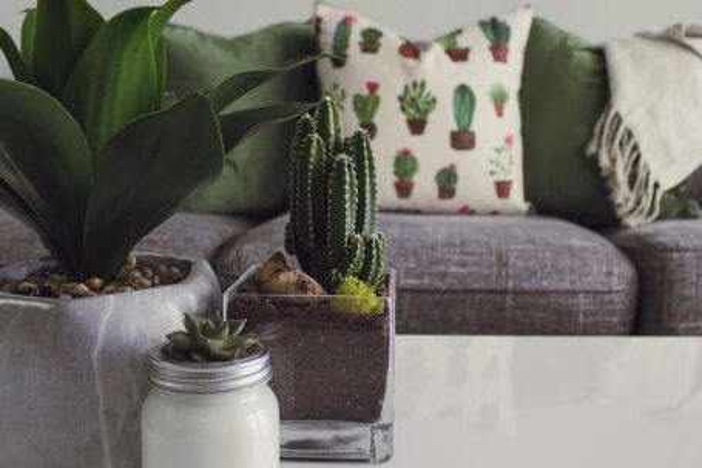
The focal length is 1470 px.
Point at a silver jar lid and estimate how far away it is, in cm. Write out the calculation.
Position in the image: (209, 373)
Edges: (148, 376), (270, 371)
Apparent size = √((270 − 148)² + (376 − 371)²) = 122 px
Actual size ≈ 7.6 cm
Depth = focal length × actual size ÷ apparent size = 1470 × 7.6 ÷ 122 = 91.6 cm
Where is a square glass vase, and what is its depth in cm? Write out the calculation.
Position in the image: (327, 368)
Edges: (255, 267), (374, 462)
Apparent size = √((374 − 255)² + (462 − 267)²) = 228 px
Actual size ≈ 16.7 cm
Depth = focal length × actual size ÷ apparent size = 1470 × 16.7 ÷ 228 = 107.7 cm
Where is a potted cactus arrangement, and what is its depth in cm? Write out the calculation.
Position in the image: (327, 300)
Edges: (324, 99), (330, 457)
Apparent size = √((330 − 324)² + (457 − 99)²) = 358 px
Actual size ≈ 26.6 cm
Depth = focal length × actual size ÷ apparent size = 1470 × 26.6 ÷ 358 = 109.2 cm
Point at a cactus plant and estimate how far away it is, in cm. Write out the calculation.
Position in the image: (334, 203)
Edges: (321, 102), (343, 280)
Apparent size = √((343 − 321)² + (280 − 102)²) = 179 px
Actual size ≈ 13.8 cm
Depth = focal length × actual size ÷ apparent size = 1470 × 13.8 ÷ 179 = 113.3 cm
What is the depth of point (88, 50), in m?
0.984
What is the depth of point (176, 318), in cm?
99.5
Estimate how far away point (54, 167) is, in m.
0.972
